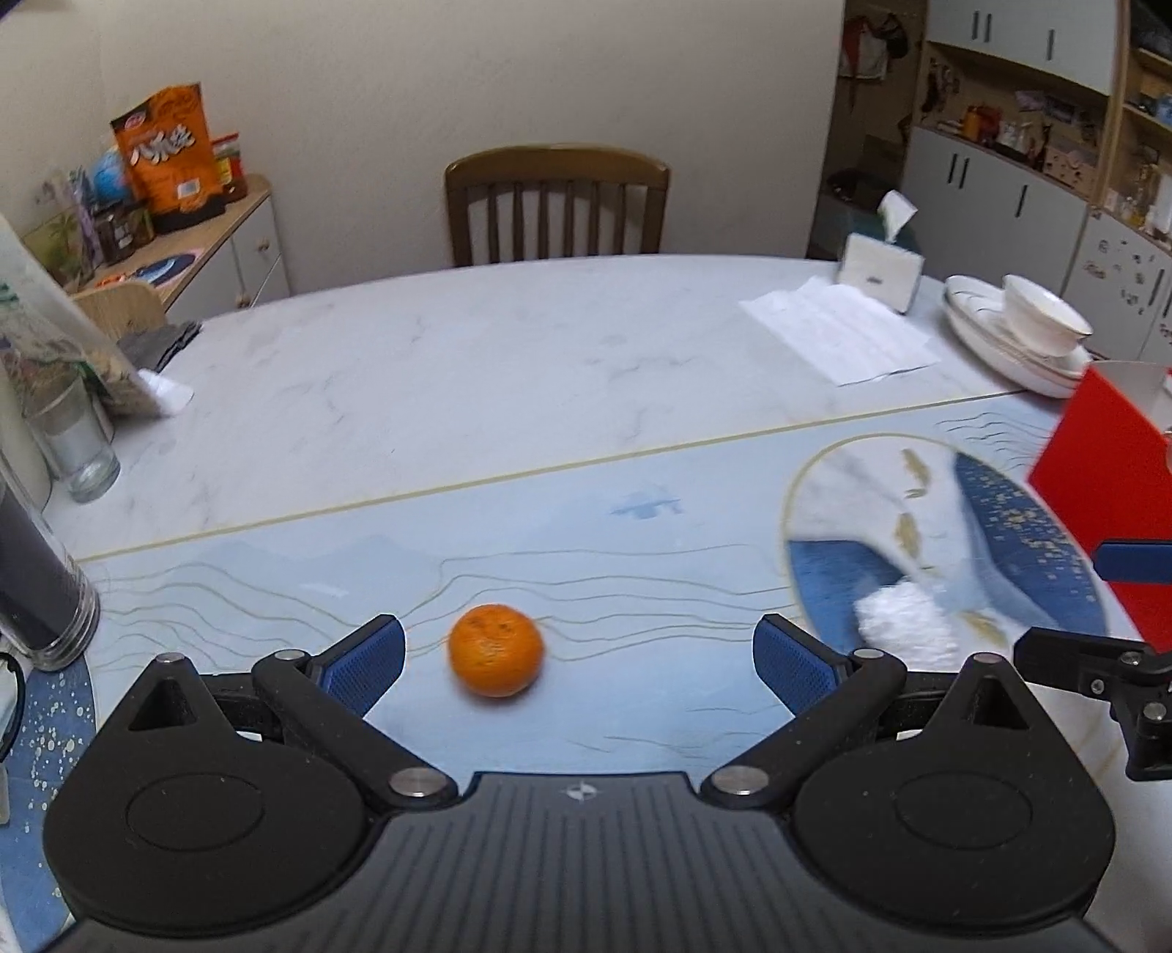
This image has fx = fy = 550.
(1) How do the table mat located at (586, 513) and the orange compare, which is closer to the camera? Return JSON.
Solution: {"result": "orange"}
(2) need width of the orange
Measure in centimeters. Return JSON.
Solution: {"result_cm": 3.7}
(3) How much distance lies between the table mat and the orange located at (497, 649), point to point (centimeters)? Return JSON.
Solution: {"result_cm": 10.7}
